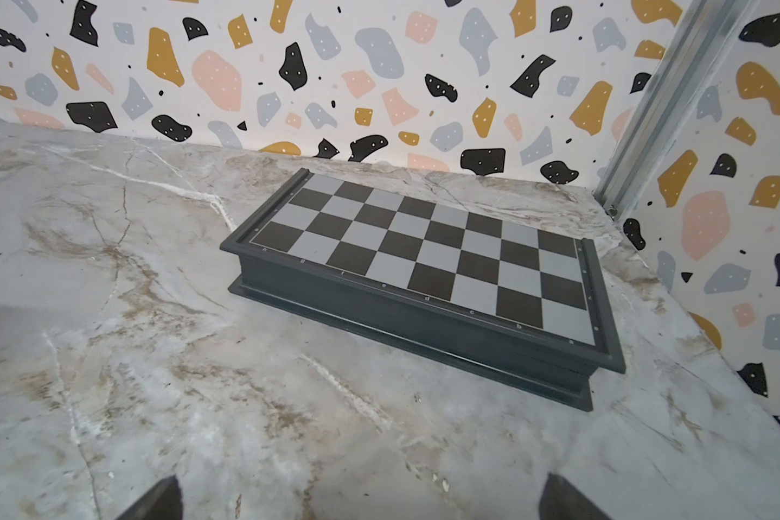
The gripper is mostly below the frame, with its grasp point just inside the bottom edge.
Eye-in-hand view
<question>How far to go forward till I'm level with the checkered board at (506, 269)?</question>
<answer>About 16.6 cm.</answer>
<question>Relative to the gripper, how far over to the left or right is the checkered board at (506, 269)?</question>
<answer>9.5 cm right.</answer>
